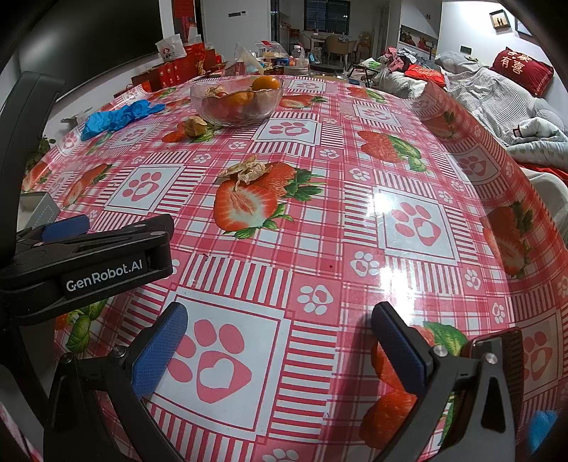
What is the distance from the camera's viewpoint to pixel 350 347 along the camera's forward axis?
0.10 meters

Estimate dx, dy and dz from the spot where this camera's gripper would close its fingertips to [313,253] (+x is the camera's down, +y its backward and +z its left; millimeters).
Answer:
(-30, -7, -21)

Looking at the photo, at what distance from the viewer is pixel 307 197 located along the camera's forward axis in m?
0.17

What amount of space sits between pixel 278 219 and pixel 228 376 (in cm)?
10.5

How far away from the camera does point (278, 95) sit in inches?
9.11

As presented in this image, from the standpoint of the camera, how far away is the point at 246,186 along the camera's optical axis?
17.3 cm

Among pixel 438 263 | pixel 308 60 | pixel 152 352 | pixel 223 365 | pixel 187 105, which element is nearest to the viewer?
pixel 152 352

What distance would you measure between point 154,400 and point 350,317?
0.12 m

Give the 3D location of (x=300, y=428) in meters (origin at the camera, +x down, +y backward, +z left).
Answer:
(0.089, -0.077, -0.011)

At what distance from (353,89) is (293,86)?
0.13 meters

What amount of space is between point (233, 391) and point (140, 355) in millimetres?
51

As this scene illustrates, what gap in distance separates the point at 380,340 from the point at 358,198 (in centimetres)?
11.2

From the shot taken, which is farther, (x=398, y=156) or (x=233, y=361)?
(x=398, y=156)

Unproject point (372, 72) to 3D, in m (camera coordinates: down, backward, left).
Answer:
(-1.705, -1.537, -0.945)

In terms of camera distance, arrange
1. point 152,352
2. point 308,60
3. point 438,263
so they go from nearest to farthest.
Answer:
point 152,352
point 438,263
point 308,60

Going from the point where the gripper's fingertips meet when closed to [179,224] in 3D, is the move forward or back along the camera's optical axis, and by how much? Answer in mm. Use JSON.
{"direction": "forward", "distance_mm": 22}

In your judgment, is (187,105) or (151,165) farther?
(187,105)

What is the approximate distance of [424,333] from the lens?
0.10m

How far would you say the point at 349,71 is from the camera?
1.63 meters

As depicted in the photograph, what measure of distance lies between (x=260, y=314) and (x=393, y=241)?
0.10 m

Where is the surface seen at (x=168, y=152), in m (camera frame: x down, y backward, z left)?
(-0.106, -0.217, 0.128)

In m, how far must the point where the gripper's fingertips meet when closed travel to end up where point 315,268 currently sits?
0.03

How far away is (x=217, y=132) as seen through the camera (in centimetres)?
24.0

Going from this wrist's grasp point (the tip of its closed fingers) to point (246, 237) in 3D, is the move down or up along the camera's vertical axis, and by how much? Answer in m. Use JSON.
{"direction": "up", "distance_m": 0.040}

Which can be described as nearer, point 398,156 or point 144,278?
point 144,278

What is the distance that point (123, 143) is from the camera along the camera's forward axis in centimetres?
25.5

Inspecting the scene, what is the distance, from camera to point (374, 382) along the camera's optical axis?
3.49 inches
